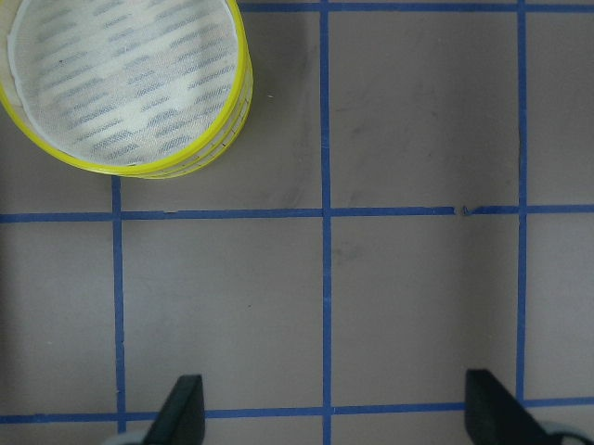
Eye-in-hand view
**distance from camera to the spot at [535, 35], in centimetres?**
50.9

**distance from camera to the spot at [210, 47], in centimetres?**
40.5

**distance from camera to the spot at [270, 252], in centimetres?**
50.7

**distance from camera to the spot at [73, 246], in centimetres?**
49.7

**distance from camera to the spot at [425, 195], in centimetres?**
51.3

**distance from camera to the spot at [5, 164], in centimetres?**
48.9

